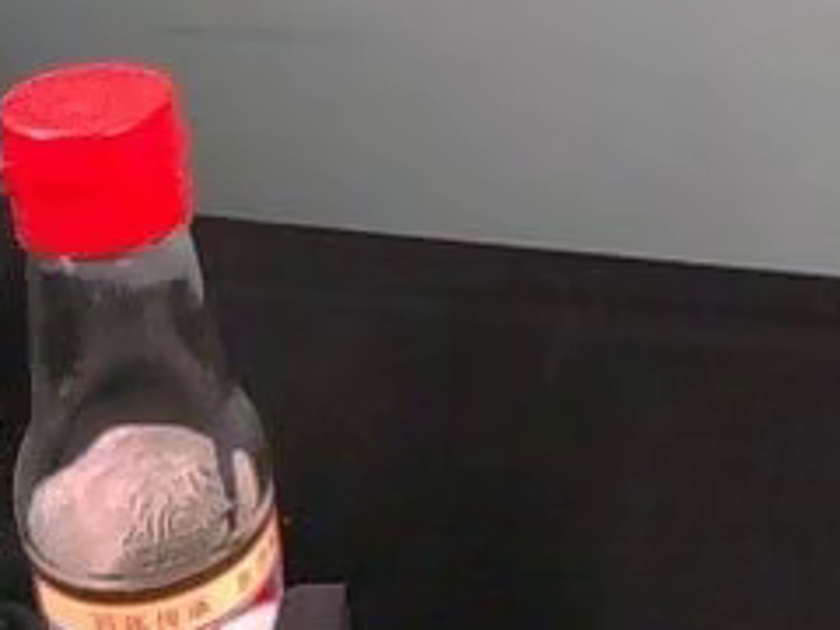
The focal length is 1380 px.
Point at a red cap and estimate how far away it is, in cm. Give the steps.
Location: (96, 180)
Edge pixels: (82, 68), (103, 256)
Span in the image = sqrt((103 - 82)^2 + (256 - 68)^2) = 189 px
True span ≈ 3.3 cm
Depth = focal length * true span / span in the image = 1380 * 3.3 / 189 = 24.1 cm
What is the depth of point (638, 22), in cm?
81.9
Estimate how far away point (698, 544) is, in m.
0.40
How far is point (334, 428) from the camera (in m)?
0.44
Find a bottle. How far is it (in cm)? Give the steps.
Location: (141, 470)
Edge pixels: (16, 469), (261, 428)
Span in the image = sqrt((261 - 16)^2 + (469 - 428)^2) = 248 px
True span ≈ 4.6 cm
Depth = focal length * true span / span in the image = 1380 * 4.6 / 248 = 25.6 cm
